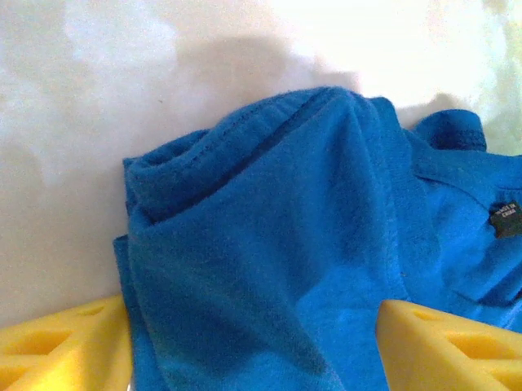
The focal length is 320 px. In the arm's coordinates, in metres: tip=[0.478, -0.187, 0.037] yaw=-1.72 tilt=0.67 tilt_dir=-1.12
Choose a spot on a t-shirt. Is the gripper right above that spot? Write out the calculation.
T-shirt: at (277, 244)
Spot straight below the gripper: (258, 315)
Offset right in the image ≈ 0.001 m
Offset up in the image ≈ 0.023 m
Image right, in the arm's axes = (cos(yaw), sin(yaw)) = (cos(-1.72), sin(-1.72)) = (-0.149, -0.989)
Image up, in the arm's axes = (-sin(yaw), cos(yaw)) = (0.989, -0.149)
Move = offset right × image right + offset up × image up = 0.001 × (-0.149, -0.989) + 0.023 × (0.989, -0.149) = (0.023, -0.004) m
Target = tip + move = (0.478, -0.187) + (0.023, -0.004) = (0.501, -0.191) m
Length of the move = √(0.023² + (-0.004)²) = 0.023 m
Lined up (within 0.02 m)? 0.023 ≥ 0.02, so no
